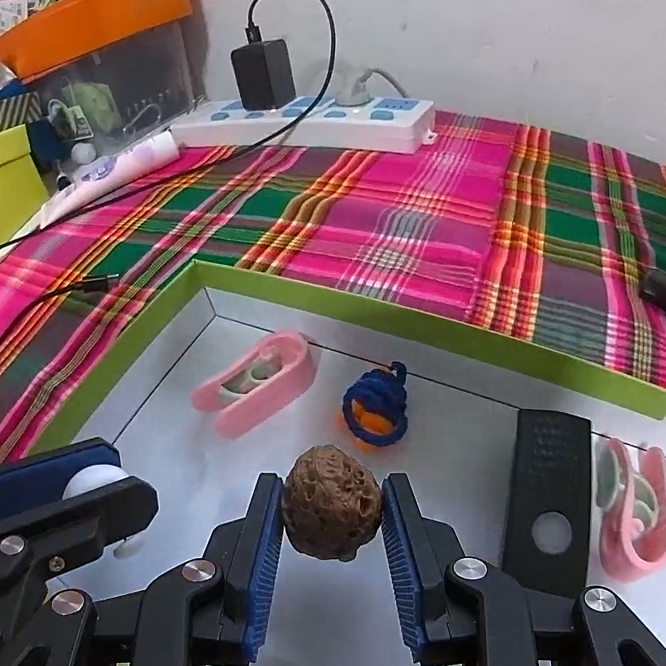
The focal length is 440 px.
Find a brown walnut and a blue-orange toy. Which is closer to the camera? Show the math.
Brown walnut: at (331, 512), depth ≈ 10.4 cm
Blue-orange toy: at (375, 400), depth ≈ 15.0 cm
Comparison: 10.4 < 15.0
Closer: brown walnut
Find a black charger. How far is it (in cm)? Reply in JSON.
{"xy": [303, 114], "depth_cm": 31.4}
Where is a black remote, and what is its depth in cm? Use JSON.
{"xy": [548, 498], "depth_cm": 11.3}
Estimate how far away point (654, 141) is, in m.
0.314
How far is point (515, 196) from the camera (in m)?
0.255
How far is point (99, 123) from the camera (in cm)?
40.0
